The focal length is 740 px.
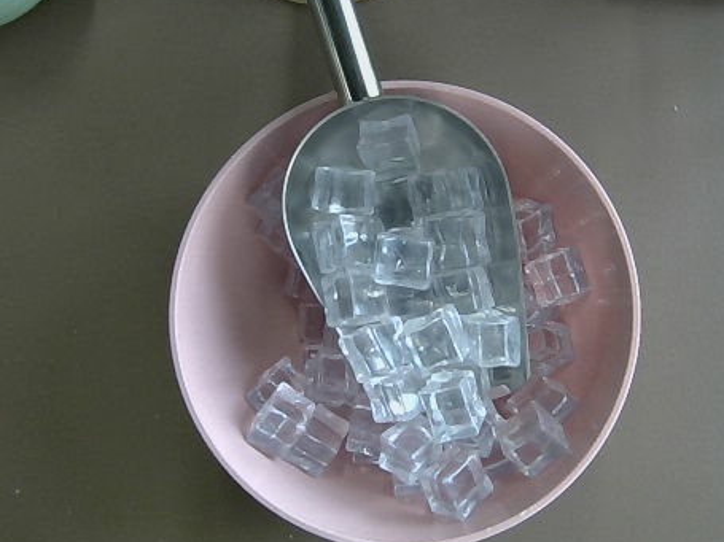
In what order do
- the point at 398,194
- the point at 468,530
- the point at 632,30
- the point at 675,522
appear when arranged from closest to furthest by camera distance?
the point at 468,530
the point at 398,194
the point at 675,522
the point at 632,30

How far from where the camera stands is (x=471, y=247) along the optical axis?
315mm

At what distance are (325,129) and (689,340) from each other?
0.754 ft

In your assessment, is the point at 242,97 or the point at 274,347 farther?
the point at 242,97

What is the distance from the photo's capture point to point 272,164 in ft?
1.120

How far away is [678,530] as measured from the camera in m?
0.379

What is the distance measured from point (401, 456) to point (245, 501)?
122mm

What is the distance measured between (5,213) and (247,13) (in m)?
0.179

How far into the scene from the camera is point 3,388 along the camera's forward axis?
1.386 ft

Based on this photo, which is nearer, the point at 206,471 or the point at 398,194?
the point at 398,194

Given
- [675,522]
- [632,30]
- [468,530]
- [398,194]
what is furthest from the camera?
[632,30]

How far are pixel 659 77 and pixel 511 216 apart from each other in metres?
0.172

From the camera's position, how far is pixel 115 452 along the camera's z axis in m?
0.413

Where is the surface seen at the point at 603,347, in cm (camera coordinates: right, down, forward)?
(10.9, 3.4, 32.5)

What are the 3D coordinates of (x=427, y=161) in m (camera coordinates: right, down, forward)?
(0.028, -0.048, 0.319)

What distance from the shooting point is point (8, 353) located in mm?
424

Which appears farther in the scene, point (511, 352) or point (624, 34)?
point (624, 34)

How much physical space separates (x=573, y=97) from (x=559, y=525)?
0.770 feet

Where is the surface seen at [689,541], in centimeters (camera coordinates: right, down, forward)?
(17.3, 14.3, 37.8)

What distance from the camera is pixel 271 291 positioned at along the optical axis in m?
0.384

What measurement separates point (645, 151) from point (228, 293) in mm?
238

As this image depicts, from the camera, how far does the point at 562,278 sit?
34.6cm

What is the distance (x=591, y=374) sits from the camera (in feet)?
1.083
